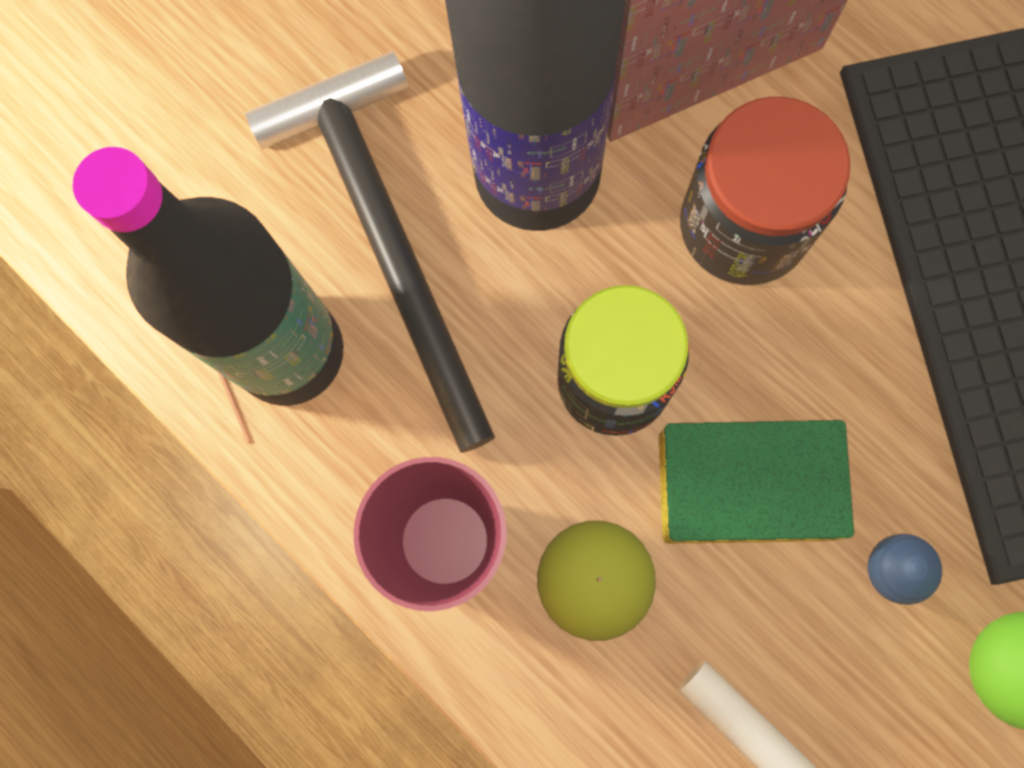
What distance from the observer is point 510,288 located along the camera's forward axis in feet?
2.372

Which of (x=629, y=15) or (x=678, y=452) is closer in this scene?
(x=629, y=15)

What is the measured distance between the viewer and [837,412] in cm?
70.1

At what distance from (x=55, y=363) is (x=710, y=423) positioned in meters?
1.094

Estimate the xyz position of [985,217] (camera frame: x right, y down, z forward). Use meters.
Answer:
(0.312, -0.110, 0.705)

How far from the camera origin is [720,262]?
68.6 cm

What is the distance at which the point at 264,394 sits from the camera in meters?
0.670

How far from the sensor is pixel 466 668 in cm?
67.6

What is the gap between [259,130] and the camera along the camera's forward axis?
0.724 m

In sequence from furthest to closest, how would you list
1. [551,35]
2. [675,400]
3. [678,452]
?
[675,400]
[678,452]
[551,35]

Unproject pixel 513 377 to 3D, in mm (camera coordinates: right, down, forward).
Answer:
(1, -4, 711)

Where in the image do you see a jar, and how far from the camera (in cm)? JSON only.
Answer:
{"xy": [764, 190], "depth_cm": 61.7}

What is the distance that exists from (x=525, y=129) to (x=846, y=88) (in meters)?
0.286

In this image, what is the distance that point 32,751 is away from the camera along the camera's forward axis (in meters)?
0.913

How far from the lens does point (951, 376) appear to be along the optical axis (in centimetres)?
68.9

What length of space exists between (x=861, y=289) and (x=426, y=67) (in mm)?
337

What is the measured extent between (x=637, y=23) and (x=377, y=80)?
0.696ft

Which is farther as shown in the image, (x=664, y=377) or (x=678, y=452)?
(x=678, y=452)
